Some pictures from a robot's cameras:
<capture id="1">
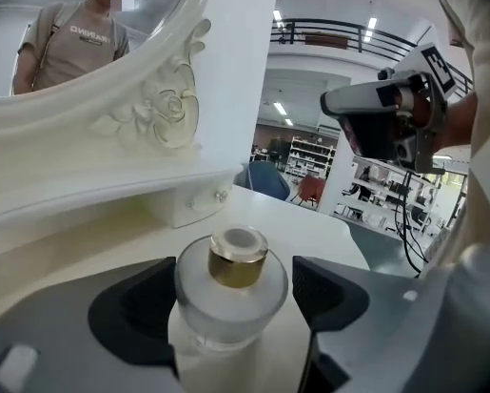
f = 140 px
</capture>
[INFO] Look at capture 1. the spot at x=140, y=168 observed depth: 6.5 inches
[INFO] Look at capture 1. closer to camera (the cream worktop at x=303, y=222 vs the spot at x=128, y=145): The spot at x=128, y=145
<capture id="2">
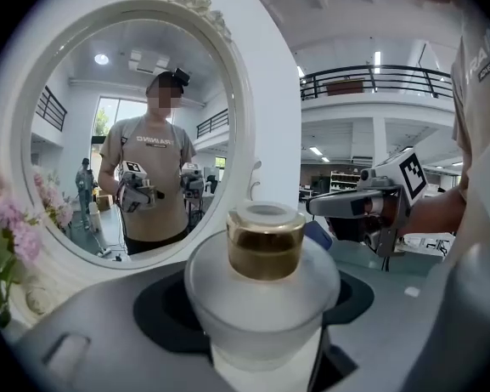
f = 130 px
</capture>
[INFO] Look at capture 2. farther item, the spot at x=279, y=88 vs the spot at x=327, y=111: The spot at x=327, y=111
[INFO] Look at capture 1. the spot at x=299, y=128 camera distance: 166.9 inches
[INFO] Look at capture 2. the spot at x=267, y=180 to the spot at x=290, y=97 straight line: 21.6 inches
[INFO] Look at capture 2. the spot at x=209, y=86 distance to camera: 138.8 inches
